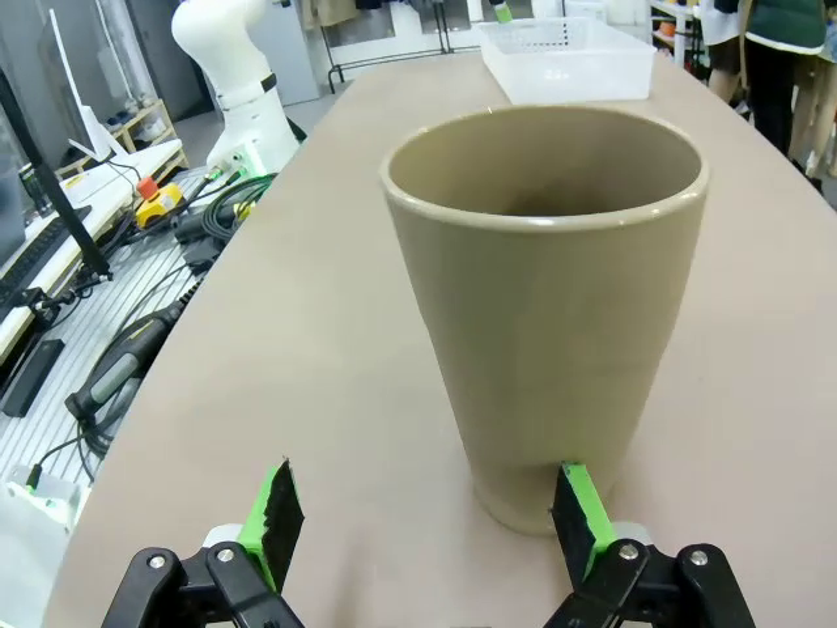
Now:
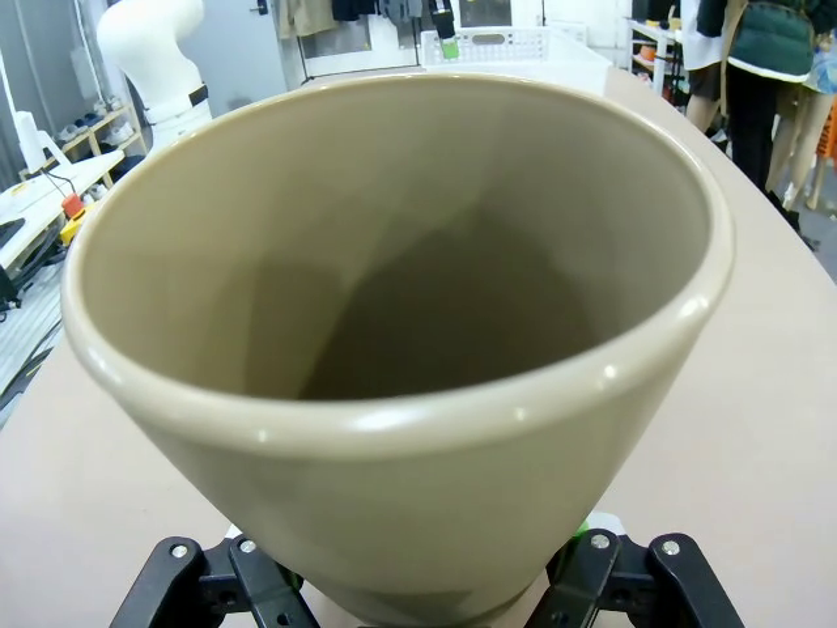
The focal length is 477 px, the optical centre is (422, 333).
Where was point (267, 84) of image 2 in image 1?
[297, 73]
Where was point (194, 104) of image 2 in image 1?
[265, 90]
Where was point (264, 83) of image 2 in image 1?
[294, 72]
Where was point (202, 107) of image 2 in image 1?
[272, 93]
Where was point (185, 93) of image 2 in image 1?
[257, 80]
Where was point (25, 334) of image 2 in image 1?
[109, 309]
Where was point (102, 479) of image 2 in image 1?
[287, 384]
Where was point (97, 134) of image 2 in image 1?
[130, 131]
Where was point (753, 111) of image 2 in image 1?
[772, 83]
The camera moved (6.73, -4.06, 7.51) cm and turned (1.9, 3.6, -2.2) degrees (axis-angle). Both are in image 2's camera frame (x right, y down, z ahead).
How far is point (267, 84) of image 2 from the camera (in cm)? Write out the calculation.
Same point in image 1: (297, 73)
Lens distortion: too large to triangulate
Depth by eye ≈ 319.9 cm
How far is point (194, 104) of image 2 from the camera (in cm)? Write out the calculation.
Same point in image 1: (265, 90)
Lens distortion: too large to triangulate
Depth by eye ≈ 65.6 cm
